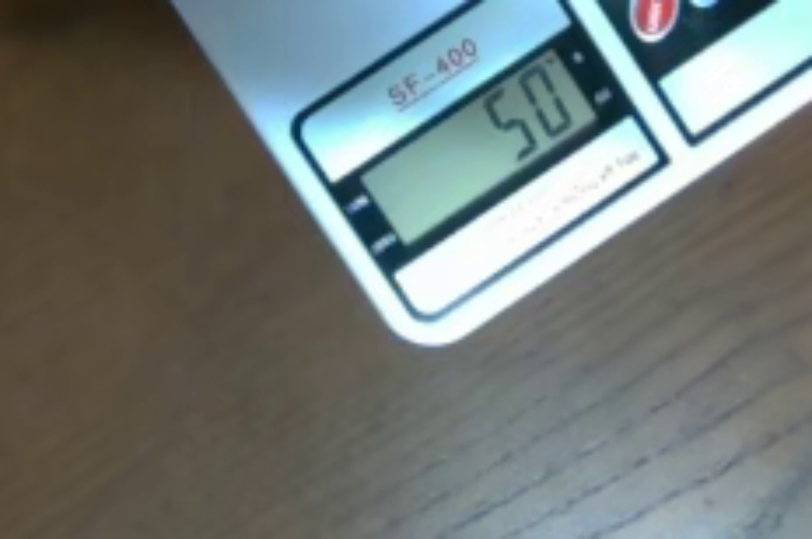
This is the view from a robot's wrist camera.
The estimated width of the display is 0.8 inches.
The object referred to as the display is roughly 2.0 inches long.
